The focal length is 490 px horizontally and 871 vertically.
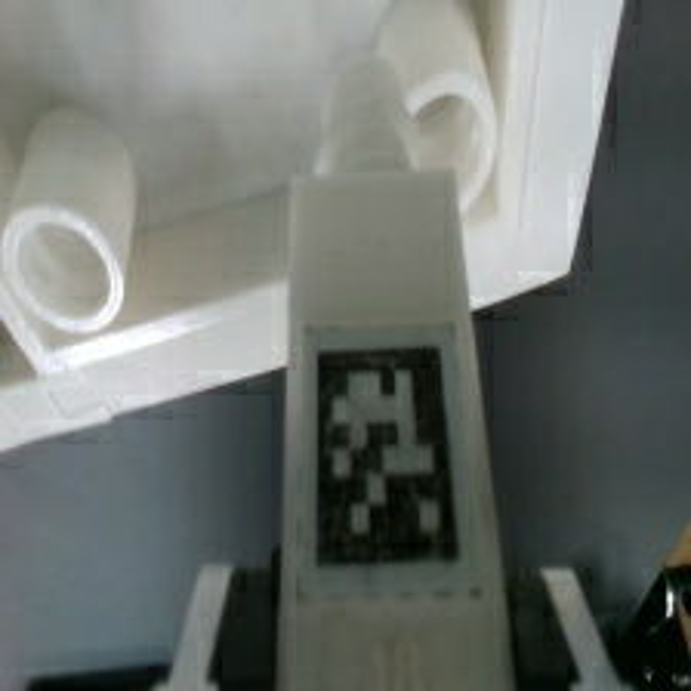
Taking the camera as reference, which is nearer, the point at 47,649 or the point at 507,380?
the point at 507,380

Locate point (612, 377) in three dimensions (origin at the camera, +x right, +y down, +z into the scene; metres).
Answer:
(0.143, 0.012, 0.268)

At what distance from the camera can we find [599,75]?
135 mm

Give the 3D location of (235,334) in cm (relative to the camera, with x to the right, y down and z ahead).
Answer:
(-4.0, -0.1, 17.1)

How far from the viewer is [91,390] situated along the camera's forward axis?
0.179m

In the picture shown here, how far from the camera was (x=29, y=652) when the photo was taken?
14.75 inches

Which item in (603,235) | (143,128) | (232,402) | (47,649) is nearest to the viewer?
(143,128)

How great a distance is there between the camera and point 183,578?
338mm

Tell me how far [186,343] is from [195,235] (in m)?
0.022

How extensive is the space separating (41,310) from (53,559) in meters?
0.192

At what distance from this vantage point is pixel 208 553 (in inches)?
12.75

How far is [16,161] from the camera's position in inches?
6.28

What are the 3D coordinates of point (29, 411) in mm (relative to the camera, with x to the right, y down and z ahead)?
(-120, 15, 183)

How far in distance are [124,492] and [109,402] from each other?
106mm

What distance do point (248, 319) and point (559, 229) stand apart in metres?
0.107

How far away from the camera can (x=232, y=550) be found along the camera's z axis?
326 mm

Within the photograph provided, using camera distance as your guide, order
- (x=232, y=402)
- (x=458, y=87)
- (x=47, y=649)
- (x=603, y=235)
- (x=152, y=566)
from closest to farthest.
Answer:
(x=458, y=87) < (x=603, y=235) < (x=232, y=402) < (x=152, y=566) < (x=47, y=649)

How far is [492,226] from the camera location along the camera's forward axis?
0.522 ft

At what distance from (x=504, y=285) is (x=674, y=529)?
0.999 feet

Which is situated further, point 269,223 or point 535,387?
point 535,387

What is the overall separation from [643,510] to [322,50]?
0.328 meters

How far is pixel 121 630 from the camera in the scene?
1.216 feet

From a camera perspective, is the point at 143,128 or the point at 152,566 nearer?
the point at 143,128
